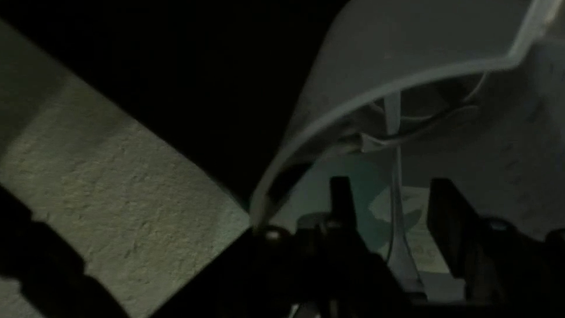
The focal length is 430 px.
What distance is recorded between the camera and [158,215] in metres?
0.242

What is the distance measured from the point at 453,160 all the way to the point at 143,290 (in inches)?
6.77

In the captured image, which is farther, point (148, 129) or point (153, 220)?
point (148, 129)

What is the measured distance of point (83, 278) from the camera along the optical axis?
0.194 m

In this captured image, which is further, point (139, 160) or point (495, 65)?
point (139, 160)

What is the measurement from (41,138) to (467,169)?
21.4 centimetres

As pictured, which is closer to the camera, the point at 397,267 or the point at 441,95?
the point at 397,267

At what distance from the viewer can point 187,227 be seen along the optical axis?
9.91 inches

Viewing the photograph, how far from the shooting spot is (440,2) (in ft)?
0.423

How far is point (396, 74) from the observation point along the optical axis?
0.097 m

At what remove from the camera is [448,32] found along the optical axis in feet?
0.345

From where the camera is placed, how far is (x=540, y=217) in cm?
17.6

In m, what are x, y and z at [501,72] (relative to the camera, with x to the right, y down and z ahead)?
(0.113, -0.044, 0.214)

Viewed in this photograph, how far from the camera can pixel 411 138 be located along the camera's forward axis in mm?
232

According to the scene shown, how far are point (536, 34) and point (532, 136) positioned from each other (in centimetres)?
12.3

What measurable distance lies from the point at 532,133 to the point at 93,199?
8.51 inches

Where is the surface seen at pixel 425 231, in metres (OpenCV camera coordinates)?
(0.069, 0.035, 0.201)
